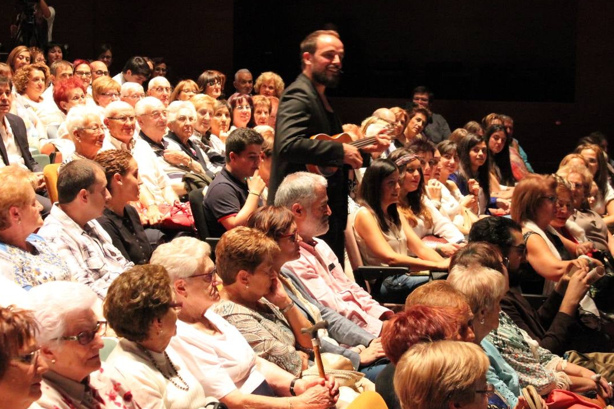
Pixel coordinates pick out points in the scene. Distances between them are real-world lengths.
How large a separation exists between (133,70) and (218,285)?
5780 millimetres

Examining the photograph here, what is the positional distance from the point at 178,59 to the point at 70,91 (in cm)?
497

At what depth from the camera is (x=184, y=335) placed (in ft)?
8.45

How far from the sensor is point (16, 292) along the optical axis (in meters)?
2.68

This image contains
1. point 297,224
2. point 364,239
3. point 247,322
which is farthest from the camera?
point 364,239

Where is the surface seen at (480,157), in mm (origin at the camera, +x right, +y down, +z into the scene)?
(1254, -340, 6650)

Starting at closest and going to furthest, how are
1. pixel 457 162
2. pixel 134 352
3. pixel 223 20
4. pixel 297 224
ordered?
pixel 134 352
pixel 297 224
pixel 457 162
pixel 223 20

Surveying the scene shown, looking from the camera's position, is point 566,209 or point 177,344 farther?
point 566,209

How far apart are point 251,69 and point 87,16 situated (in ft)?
7.16

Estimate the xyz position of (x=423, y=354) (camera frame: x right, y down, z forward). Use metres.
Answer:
(0.26, 0.34, 2.08)

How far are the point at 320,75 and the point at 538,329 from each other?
4.47ft

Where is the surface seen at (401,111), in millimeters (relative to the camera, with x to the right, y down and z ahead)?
(784, -772, 7607)

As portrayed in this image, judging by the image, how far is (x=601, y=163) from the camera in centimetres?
715

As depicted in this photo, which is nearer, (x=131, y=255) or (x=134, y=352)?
(x=134, y=352)

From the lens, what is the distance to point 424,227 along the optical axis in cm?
487

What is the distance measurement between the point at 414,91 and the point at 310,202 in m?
7.06

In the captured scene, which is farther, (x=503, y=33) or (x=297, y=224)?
(x=503, y=33)

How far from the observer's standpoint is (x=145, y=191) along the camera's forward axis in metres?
4.92

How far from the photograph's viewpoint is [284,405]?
8.42 feet

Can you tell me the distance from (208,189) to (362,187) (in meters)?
0.74

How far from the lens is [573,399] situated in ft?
10.8

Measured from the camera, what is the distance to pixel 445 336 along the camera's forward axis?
8.05 ft

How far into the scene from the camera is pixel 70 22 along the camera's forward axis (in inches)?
457
